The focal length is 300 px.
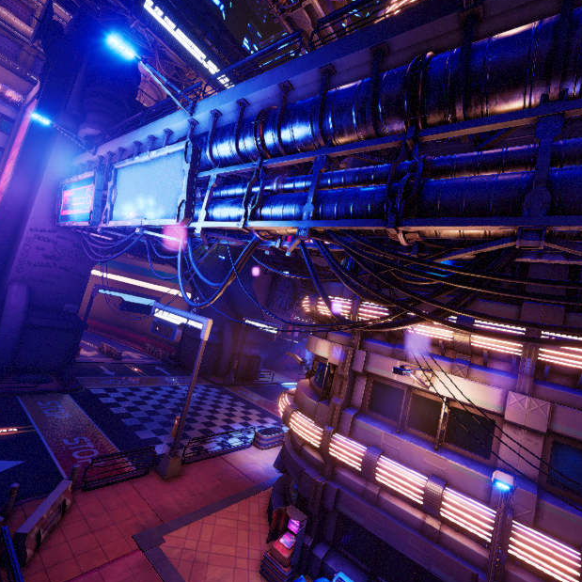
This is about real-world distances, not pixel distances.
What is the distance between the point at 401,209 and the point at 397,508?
29.7 feet

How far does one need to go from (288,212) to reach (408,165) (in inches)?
141

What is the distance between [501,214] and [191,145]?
32.4 ft

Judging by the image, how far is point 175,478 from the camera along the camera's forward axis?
1372 cm

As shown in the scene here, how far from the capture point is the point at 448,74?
6.29m

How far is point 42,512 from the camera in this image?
29.6ft

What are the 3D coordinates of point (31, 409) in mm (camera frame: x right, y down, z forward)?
(-14610, 6653, 17015)

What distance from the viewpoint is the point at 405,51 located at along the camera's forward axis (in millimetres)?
7281

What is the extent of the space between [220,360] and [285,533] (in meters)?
25.2

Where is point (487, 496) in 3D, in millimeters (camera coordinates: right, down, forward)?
(5199, 5440, 8052)

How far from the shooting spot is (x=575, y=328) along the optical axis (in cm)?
517

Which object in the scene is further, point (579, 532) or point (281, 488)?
point (281, 488)

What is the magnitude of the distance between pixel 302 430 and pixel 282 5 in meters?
20.5

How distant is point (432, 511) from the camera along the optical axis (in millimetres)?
8245

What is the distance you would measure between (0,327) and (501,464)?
26.9 m

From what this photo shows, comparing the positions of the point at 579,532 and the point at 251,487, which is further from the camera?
the point at 251,487

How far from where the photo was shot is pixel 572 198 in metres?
5.23

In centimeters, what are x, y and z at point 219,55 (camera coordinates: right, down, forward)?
(-1043, -3434, 4338)

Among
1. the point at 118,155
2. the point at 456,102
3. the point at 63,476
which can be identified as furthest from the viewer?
the point at 118,155

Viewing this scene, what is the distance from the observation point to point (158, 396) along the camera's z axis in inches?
940

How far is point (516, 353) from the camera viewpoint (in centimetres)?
804

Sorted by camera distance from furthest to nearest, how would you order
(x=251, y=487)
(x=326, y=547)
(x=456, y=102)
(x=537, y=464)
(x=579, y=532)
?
1. (x=251, y=487)
2. (x=326, y=547)
3. (x=537, y=464)
4. (x=579, y=532)
5. (x=456, y=102)

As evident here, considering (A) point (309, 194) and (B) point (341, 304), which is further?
(B) point (341, 304)
